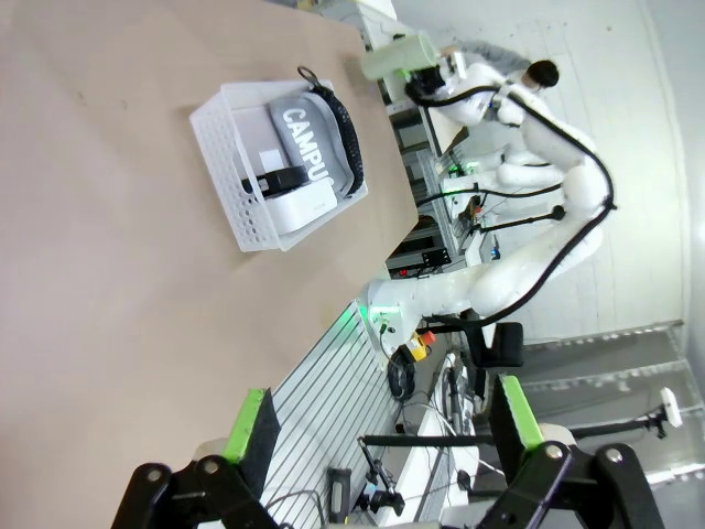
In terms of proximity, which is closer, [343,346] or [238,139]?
[238,139]

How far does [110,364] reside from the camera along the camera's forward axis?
1.080 feet

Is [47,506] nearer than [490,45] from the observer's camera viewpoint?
Yes

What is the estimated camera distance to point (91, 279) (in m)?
0.326

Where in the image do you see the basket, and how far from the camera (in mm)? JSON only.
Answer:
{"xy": [221, 132], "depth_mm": 441}

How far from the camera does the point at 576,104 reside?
8.457 feet

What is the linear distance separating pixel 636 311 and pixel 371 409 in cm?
313.2

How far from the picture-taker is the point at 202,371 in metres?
0.427

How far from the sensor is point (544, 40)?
8.122 ft

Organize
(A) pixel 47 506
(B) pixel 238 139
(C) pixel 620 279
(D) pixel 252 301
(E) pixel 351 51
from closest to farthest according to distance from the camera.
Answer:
(A) pixel 47 506, (B) pixel 238 139, (D) pixel 252 301, (E) pixel 351 51, (C) pixel 620 279

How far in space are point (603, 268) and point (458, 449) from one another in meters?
2.537

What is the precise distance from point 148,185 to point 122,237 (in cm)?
6.9

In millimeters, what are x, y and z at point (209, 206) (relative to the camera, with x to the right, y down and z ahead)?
(-179, -80, 476)

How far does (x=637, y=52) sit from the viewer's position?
217.5 cm

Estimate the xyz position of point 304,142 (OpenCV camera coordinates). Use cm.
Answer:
(-7.9, -20.8, 62.7)

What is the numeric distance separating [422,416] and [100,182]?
1013 mm

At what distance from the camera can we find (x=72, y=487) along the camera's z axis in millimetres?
259

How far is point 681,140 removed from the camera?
7.417 ft
